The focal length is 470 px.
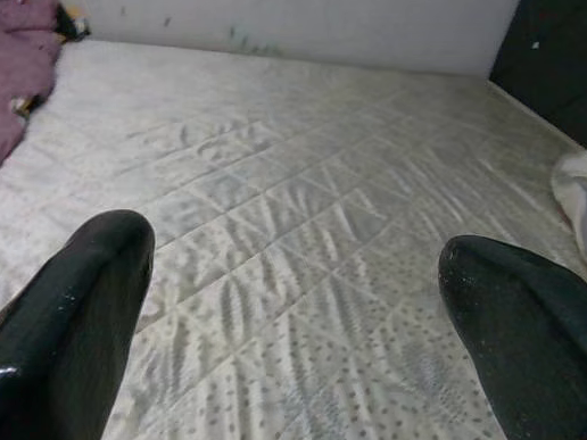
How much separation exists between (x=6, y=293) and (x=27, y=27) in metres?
0.879

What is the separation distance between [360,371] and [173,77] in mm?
892

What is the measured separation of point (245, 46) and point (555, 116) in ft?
2.988

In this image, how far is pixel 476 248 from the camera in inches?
3.59

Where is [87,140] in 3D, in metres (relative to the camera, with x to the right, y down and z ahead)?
(-0.389, -0.150, 0.841)

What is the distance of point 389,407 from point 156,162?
1.857 ft

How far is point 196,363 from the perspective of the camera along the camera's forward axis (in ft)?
1.663

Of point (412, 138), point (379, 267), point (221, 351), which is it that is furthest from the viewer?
point (412, 138)

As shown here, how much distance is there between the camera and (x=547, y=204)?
37.52 inches

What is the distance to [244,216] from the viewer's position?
0.737 meters

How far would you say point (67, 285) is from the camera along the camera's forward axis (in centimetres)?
6.7

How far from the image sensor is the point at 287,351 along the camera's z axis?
0.541 meters

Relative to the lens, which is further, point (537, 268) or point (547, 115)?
point (547, 115)

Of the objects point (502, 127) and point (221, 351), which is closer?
point (221, 351)

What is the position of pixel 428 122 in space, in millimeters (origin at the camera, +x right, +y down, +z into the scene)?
(345, -252, 1195)

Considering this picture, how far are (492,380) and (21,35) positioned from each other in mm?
1328

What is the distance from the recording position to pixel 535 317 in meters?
0.072

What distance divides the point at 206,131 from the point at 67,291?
91.2 cm

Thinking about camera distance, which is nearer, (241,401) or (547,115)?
(241,401)

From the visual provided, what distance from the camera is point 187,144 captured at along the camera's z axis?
888 mm

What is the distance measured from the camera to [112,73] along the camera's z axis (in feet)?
3.623

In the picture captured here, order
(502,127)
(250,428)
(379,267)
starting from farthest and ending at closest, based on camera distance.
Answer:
1. (502,127)
2. (379,267)
3. (250,428)

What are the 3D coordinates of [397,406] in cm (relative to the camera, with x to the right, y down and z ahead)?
(11.3, 20.4, 51.1)
